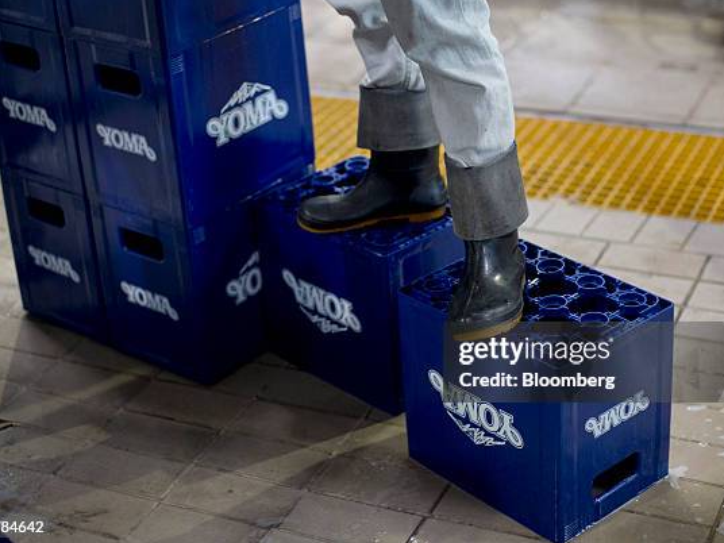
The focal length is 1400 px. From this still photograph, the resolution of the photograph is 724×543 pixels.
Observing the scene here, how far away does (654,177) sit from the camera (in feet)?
16.3

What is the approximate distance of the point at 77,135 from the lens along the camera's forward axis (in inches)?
157

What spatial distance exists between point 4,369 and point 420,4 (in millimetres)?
1829

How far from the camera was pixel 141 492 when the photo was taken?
3.54 m

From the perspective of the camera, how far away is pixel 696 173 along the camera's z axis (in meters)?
4.98

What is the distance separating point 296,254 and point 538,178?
143 centimetres

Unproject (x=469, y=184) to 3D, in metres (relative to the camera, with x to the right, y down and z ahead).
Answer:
(0.25, -0.20, 3.20)

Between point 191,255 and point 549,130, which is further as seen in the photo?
point 549,130

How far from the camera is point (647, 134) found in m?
5.30

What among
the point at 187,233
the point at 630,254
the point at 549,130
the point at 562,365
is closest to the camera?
the point at 562,365

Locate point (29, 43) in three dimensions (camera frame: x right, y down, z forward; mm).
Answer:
(-942, -644, 3963)

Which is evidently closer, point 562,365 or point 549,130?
point 562,365

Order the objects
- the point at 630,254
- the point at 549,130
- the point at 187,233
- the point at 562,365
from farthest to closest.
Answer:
1. the point at 549,130
2. the point at 630,254
3. the point at 187,233
4. the point at 562,365

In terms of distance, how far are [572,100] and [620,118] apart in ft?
0.84

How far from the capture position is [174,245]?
3.84 meters

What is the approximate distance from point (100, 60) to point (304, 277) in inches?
31.9

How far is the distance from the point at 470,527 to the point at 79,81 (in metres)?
1.64

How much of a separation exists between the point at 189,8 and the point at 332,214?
65 centimetres

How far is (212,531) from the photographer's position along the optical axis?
11.1ft

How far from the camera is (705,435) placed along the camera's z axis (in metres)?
3.62

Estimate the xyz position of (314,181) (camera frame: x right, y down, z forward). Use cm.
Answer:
(-14, -26, 398)

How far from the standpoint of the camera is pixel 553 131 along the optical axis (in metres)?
5.37

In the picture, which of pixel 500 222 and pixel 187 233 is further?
pixel 187 233
